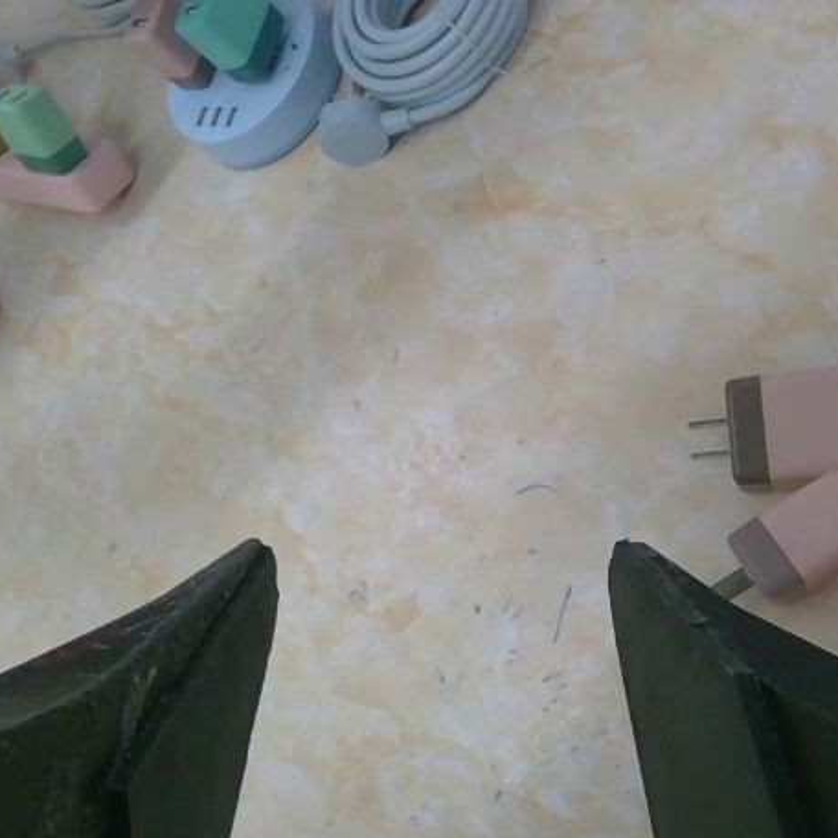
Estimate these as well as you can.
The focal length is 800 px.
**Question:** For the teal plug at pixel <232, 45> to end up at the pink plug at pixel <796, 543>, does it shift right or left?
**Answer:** right

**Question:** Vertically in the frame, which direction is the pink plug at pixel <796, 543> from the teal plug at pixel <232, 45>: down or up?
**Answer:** down

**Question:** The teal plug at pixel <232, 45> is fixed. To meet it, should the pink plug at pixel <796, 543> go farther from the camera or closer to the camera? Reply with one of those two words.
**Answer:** farther

